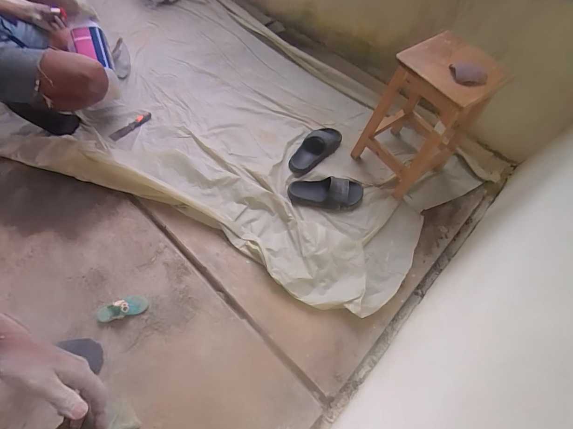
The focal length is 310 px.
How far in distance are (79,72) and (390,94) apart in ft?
3.507

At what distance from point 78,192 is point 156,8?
1.336 metres

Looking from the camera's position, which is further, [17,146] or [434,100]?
[17,146]

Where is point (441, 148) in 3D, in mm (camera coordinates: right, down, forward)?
(643, -276, 1287)

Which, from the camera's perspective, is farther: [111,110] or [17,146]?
[111,110]

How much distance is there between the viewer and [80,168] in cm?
122.7

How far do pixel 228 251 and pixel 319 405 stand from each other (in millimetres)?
586

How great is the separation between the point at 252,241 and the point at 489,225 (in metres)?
0.908

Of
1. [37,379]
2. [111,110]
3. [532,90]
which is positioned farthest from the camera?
[111,110]

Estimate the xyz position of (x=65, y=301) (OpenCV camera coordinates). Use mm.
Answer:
(-735, 289, 1031)

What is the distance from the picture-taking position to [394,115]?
55.25 inches

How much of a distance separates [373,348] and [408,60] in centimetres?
95.1

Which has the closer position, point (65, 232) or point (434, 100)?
point (434, 100)

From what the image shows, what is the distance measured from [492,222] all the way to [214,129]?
48.90 inches

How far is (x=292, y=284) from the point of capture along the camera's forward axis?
3.493ft

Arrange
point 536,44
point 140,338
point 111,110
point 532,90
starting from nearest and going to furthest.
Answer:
point 140,338, point 536,44, point 532,90, point 111,110

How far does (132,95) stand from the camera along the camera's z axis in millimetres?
1549

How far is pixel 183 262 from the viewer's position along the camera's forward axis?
3.691ft

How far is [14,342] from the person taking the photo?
12.99 inches

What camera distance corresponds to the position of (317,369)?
0.984 metres

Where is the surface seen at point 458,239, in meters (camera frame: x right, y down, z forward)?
(0.707, 0.105, 1.276)

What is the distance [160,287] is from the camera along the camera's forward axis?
1.068 meters

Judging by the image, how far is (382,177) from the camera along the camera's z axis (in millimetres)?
1390
